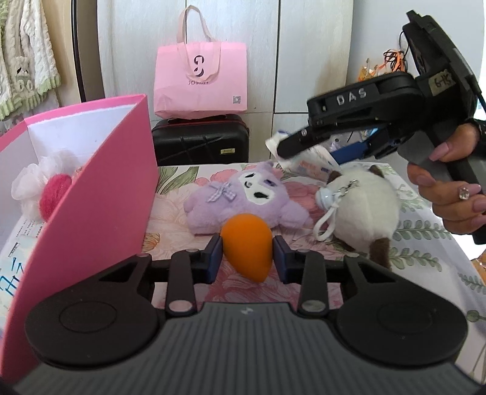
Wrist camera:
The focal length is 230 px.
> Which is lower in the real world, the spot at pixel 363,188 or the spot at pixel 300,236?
spot at pixel 300,236
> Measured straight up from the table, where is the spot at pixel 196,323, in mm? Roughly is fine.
104
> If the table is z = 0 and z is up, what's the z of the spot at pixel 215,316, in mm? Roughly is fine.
103
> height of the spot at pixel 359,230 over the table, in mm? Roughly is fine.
40
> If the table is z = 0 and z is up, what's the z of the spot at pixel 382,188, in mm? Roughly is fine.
63
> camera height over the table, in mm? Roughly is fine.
164
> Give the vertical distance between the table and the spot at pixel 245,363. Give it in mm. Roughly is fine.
109
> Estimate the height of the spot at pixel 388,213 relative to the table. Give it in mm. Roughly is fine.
53
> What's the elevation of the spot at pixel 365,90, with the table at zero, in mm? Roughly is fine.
143
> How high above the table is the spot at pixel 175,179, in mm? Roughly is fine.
0
